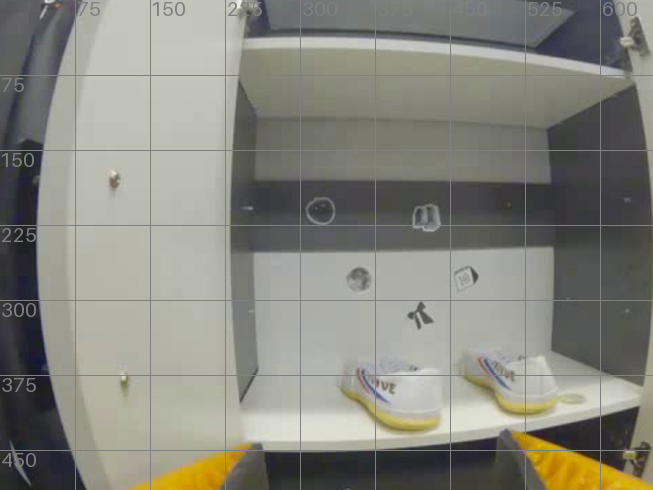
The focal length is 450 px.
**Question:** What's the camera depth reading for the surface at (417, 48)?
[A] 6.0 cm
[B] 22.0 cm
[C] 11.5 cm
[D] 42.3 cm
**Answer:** [D] 42.3 cm

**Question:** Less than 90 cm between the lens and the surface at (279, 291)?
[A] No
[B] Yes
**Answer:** [B] Yes

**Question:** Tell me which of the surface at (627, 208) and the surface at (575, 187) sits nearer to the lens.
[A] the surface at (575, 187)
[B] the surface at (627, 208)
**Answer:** [B] the surface at (627, 208)

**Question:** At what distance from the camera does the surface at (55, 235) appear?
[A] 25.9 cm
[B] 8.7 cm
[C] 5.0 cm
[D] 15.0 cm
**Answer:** [D] 15.0 cm

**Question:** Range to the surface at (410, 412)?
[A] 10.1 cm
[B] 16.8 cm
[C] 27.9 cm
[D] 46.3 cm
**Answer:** [D] 46.3 cm

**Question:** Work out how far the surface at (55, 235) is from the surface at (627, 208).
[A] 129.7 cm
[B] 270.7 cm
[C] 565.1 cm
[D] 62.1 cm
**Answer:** [D] 62.1 cm

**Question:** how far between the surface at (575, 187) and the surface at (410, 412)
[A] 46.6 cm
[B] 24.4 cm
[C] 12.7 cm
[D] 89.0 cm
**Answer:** [A] 46.6 cm

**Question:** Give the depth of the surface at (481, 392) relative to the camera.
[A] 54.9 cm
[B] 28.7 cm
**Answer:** [A] 54.9 cm

